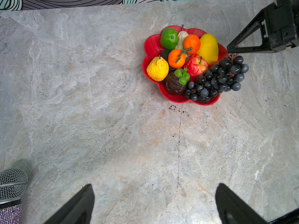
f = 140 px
The axial distance from the jaws to the microphone at <6, 184> is 98 millimeters.
Laterally, the microphone at <6, 184> lies away from the gripper tips by 249 millimeters left.
